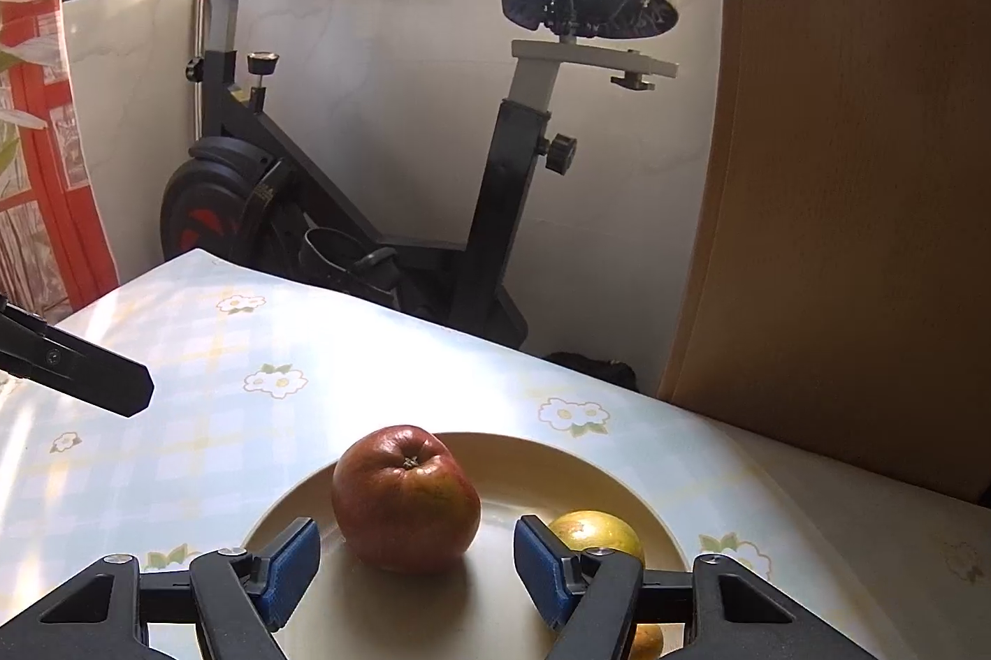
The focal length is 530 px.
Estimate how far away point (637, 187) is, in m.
0.797
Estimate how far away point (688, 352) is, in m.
0.325
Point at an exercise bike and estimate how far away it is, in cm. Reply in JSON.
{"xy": [249, 198], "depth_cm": 83.9}
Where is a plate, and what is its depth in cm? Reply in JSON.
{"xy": [361, 617], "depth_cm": 21.2}
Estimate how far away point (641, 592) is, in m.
0.087
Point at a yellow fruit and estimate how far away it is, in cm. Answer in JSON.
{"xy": [582, 529], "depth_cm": 18.6}
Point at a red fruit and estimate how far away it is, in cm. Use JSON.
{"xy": [404, 501], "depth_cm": 20.0}
